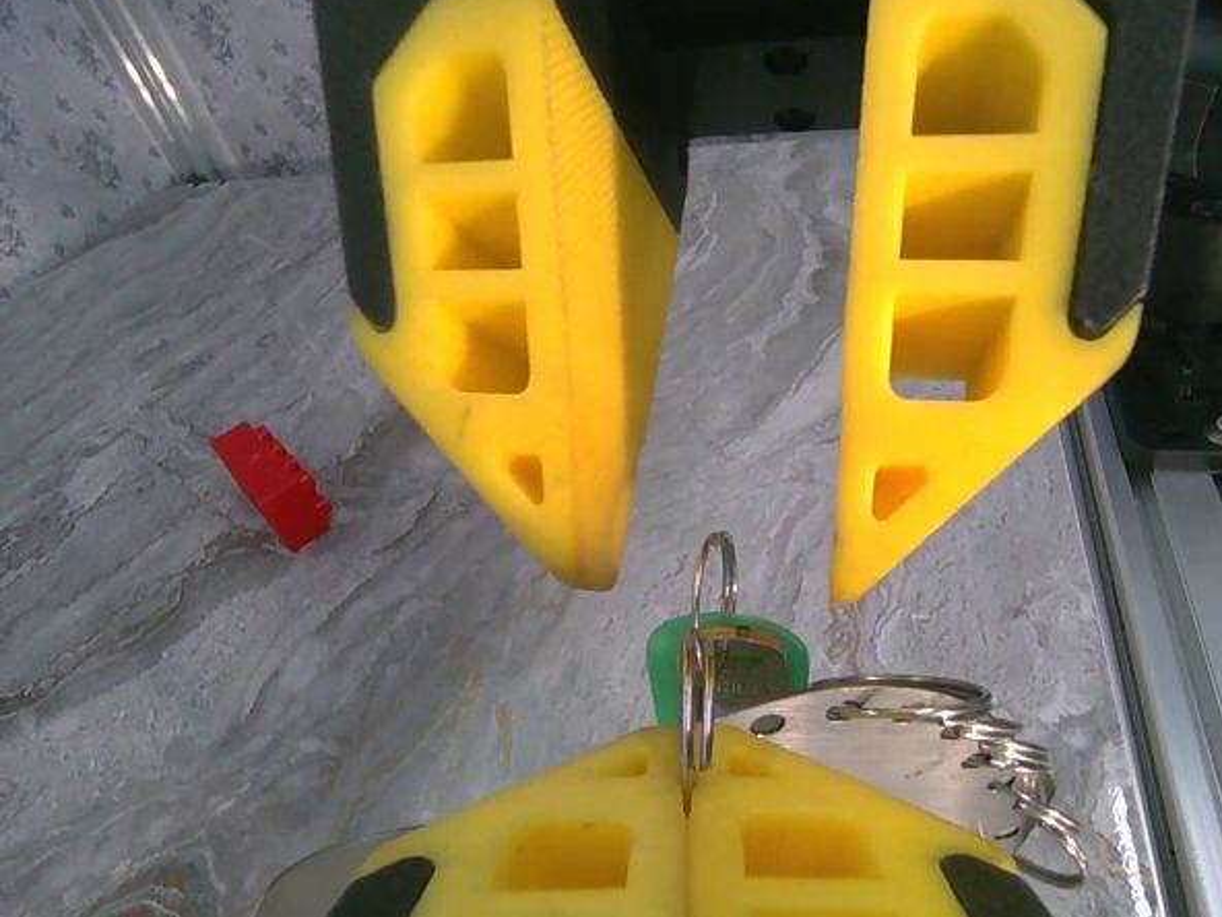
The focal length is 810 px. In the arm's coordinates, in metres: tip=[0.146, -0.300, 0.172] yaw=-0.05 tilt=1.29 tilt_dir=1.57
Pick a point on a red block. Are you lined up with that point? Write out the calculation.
Red block: at (269, 473)
Spot straight below the gripper: (682, 775)
Gap right in the picture ≈ -0.199 m
Gap up in the picture ≈ 0.211 m
Picture right, in the arm's axes = (cos(yaw), sin(yaw)) = (cos(-0.05), sin(-0.05)) = (0.999, -0.050)
Picture up, in the arm's axes = (-sin(yaw), cos(yaw)) = (0.050, 0.999)
Move = gap right × picture right + gap up × picture up = -0.199 × (0.999, -0.050) + 0.211 × (0.050, 0.999) = (-0.188, 0.221) m
New position = tip + move = (0.146, -0.300) + (-0.188, 0.221) = (-0.042, -0.079) m
Length of the move = √((-0.188)² + 0.221²) = 0.290 m
Lined up (within 0.02 m)? 0.290 ≥ 0.02, so no
